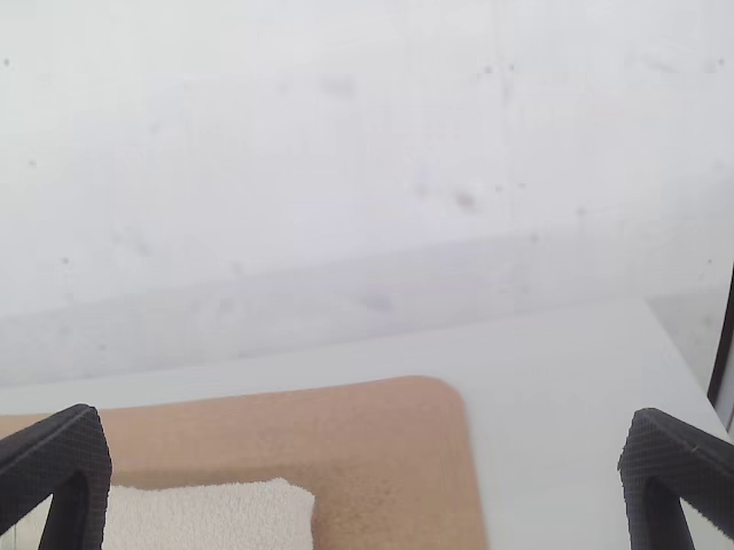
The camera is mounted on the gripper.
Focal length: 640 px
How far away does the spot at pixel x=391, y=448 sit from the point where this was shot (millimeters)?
about 411 mm

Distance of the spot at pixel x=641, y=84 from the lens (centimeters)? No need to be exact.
about 64 cm

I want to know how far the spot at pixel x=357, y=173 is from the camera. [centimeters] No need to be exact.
about 69 cm

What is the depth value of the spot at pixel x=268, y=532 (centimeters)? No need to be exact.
about 33 cm

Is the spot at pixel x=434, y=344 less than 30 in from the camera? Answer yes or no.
yes

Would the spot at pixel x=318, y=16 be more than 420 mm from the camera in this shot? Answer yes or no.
yes

